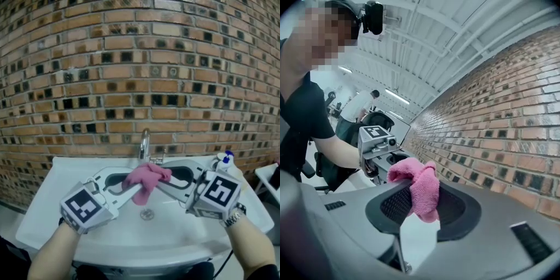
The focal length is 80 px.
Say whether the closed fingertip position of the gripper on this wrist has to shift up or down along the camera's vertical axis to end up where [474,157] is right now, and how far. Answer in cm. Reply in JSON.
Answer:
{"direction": "down", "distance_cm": 4.4}

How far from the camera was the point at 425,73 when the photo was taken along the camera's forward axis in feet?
6.50

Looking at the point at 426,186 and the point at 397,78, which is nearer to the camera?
the point at 426,186

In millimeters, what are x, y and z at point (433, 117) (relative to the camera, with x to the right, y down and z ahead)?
(245, -405, 1416)

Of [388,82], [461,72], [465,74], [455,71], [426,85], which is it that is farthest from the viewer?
[388,82]

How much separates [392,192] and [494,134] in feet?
1.61

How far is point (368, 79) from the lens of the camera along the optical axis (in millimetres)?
2844

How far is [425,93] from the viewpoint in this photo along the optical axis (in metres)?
2.79

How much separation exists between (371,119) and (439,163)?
624 millimetres

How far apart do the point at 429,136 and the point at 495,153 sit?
0.87 metres

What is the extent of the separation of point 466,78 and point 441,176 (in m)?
1.37

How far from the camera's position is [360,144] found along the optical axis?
16.7 centimetres

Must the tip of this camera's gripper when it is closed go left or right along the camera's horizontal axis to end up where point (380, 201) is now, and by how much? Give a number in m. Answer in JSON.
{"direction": "left", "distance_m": 0.033}

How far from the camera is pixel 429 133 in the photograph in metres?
1.19

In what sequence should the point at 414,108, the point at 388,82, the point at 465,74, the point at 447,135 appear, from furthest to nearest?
the point at 414,108
the point at 388,82
the point at 465,74
the point at 447,135

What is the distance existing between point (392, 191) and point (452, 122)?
81.4 centimetres

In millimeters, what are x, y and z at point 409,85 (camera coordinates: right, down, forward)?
(-390, -2001, 2665)

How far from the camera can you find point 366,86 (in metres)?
3.32

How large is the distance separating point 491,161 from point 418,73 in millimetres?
2792

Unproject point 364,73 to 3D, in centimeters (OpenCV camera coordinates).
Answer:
(-250.7, -291.2, 266.4)

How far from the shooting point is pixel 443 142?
2.463 ft

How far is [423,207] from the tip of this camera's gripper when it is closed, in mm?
39

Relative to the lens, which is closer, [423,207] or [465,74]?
[423,207]

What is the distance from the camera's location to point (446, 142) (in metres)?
0.71

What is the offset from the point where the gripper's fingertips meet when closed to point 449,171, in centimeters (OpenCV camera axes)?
(19.4, 16.0, 39.2)

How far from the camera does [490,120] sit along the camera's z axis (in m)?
0.38

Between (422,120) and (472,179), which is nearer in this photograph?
(472,179)
